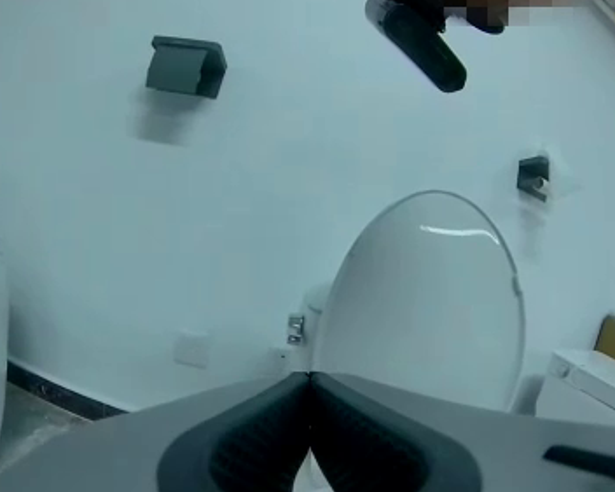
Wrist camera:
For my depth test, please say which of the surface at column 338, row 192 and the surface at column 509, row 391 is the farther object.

the surface at column 338, row 192

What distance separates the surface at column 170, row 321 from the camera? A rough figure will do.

66 cm

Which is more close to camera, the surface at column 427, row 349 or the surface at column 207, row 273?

the surface at column 427, row 349

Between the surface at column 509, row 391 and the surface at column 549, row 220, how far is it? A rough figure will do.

83 cm

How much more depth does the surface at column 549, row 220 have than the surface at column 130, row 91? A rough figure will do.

19 cm

